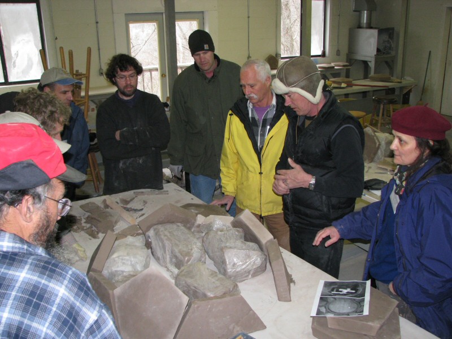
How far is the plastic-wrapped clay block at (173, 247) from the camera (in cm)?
215.6
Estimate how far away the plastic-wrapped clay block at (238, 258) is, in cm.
202.1
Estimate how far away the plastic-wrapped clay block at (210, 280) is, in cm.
184.8
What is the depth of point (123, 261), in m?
2.037
